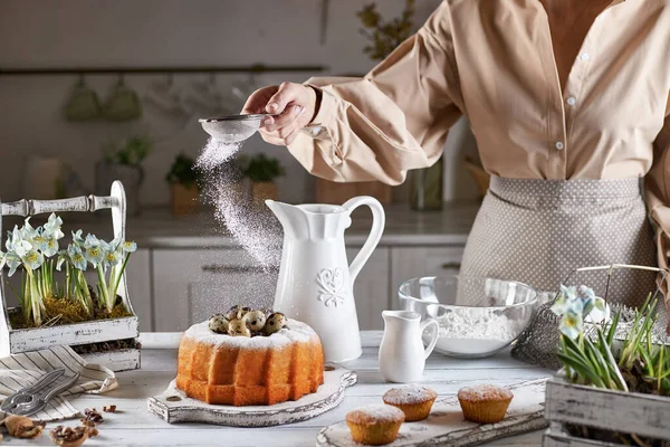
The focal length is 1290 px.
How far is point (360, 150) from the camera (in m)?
2.369
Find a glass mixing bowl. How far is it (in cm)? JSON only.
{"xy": [470, 312], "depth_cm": 206.7}
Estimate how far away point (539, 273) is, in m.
2.401
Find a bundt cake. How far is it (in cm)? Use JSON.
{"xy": [249, 360], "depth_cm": 186.6}
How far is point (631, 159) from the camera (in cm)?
234.6
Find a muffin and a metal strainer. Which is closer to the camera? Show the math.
Muffin: pixel (411, 400), depth ≈ 181.7 cm
Metal strainer: pixel (232, 126), depth ≈ 206.3 cm
Depths: 181.7 < 206.3
Closer to the camera: muffin
